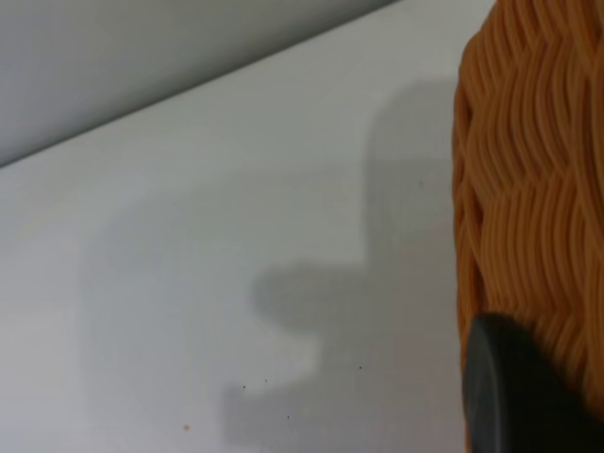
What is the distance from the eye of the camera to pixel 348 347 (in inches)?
11.98

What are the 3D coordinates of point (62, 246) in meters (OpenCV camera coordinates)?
(-0.142, 0.008, 0.337)

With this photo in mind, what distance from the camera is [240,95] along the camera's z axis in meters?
0.35

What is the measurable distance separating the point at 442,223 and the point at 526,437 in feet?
0.78

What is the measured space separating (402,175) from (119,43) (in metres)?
0.18

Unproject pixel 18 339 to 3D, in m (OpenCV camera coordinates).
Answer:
(-0.161, 0.059, 0.324)

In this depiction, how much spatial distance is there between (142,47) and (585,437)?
323 mm

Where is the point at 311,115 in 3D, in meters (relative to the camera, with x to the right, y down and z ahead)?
(0.002, -0.070, 0.343)

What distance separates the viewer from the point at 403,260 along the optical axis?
0.31 m

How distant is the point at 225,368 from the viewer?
308mm

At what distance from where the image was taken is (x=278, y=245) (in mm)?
322

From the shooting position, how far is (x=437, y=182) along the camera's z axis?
0.33 meters

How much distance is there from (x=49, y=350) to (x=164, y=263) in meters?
0.08

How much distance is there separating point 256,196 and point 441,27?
152 millimetres

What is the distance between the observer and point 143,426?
307mm

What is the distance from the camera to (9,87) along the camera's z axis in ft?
1.13

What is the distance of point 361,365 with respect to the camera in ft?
0.99

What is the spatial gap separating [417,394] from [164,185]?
0.602ft
